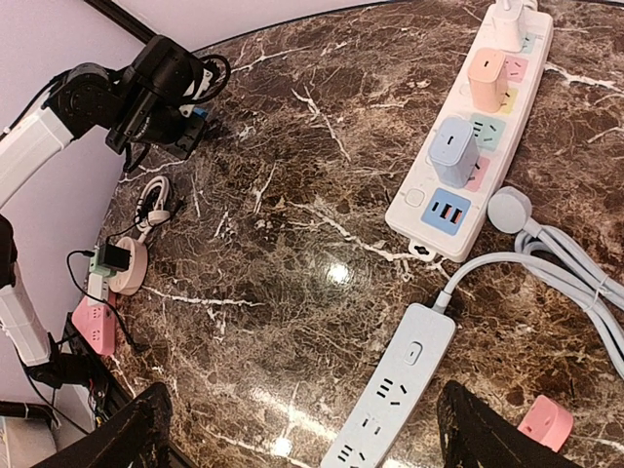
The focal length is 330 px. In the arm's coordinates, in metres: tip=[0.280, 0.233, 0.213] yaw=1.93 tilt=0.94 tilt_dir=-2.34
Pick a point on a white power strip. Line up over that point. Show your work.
White power strip: pixel (416, 348)
Where the gripper would land: (419, 371)
Error right in the image ≈ -0.002 m
Error up in the image ≈ 0.019 m
Image right, in the arm's axes = (cos(yaw), sin(yaw)) = (cos(1.93), sin(1.93)) = (-0.352, 0.936)
Image up, in the arm's axes = (-sin(yaw), cos(yaw)) = (-0.936, -0.352)
Move = error right · image right + error up · image up = -0.002 · (-0.352, 0.936) + 0.019 · (-0.936, -0.352) = (-0.017, -0.009) m
Target = tip + move = (0.280, 0.233) + (-0.017, -0.009) = (0.263, 0.224) m
Distance to move = √((-0.017)² + (-0.009)²) = 0.019 m
Lined up already (within 0.02 m)? 0.019 < 0.02, so yes
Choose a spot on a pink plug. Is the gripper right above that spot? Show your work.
Pink plug: pixel (547, 423)
Where the gripper would land: (419, 371)
Error right in the image ≈ 0.096 m
Error up in the image ≈ -0.047 m
Image right, in the arm's axes = (cos(yaw), sin(yaw)) = (cos(1.93), sin(1.93)) = (-0.352, 0.936)
Image up, in the arm's axes = (-sin(yaw), cos(yaw)) = (-0.936, -0.352)
Move = error right · image right + error up · image up = 0.096 · (-0.352, 0.936) + (-0.047) · (-0.936, -0.352) = (0.010, 0.106) m
Target = tip + move = (0.280, 0.233) + (0.010, 0.106) = (0.290, 0.339) m
Distance to move = √(0.010² + 0.106²) = 0.106 m
Lined up (within 0.02 m)? 0.106 ≥ 0.02, so no
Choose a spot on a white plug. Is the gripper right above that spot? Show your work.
White plug: pixel (510, 29)
Where the gripper would land: (419, 371)
Error right in the image ≈ 0.149 m
Error up in the image ≈ 0.282 m
Image right, in the arm's axes = (cos(yaw), sin(yaw)) = (cos(1.93), sin(1.93)) = (-0.352, 0.936)
Image up, in the arm's axes = (-sin(yaw), cos(yaw)) = (-0.936, -0.352)
Move = error right · image right + error up · image up = 0.149 · (-0.352, 0.936) + 0.282 · (-0.936, -0.352) = (-0.316, 0.040) m
Target = tip + move = (0.280, 0.233) + (-0.316, 0.040) = (-0.036, 0.273) m
Distance to move = √((-0.316)² + 0.040²) = 0.319 m
Lined up (within 0.02 m)? 0.319 ≥ 0.02, so no
